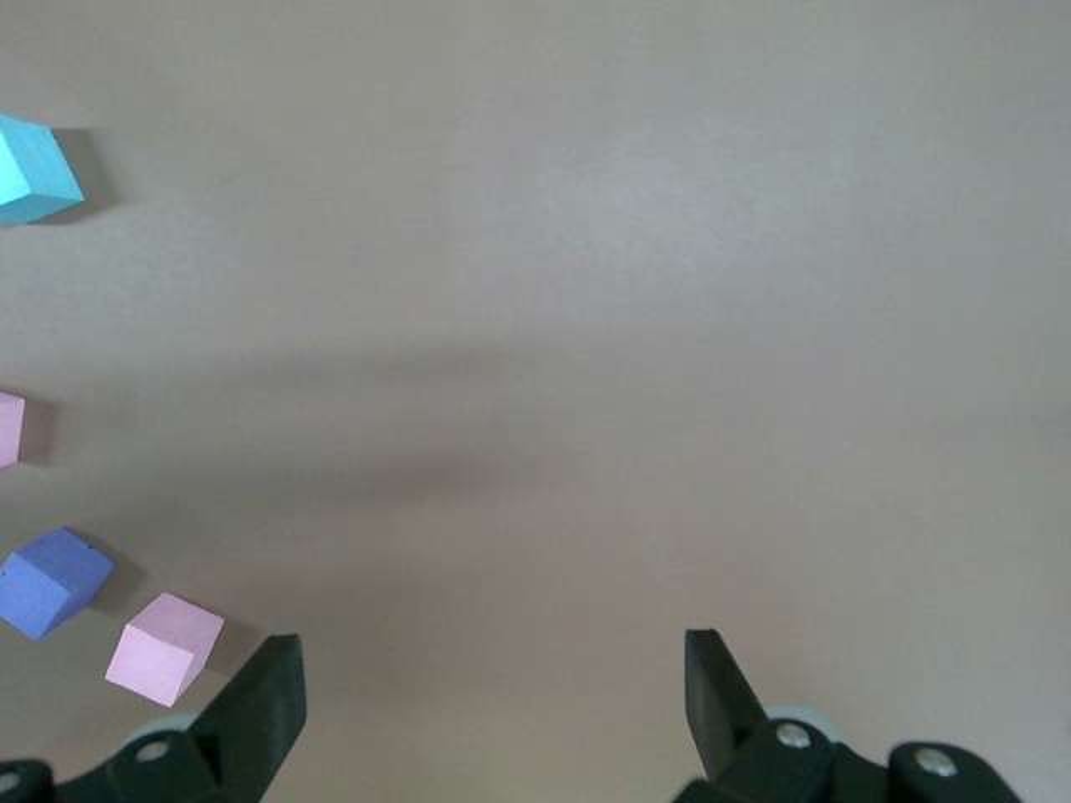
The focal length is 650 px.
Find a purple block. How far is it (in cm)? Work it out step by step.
Location: (51, 577)
Endpoints: (11, 556), (83, 608)
Apparent span = √((83 − 11)² + (608 − 556)²) = 89 px
True span ≈ 7.5 cm
Distance from the camera = focal length × true span ÷ apparent span = 650 × 7.5 ÷ 89 = 54.8 cm
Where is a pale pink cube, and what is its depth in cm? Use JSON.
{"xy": [12, 405], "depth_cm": 55.9}
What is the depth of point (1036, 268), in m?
0.538
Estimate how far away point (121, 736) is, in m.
0.649
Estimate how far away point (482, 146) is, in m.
0.527
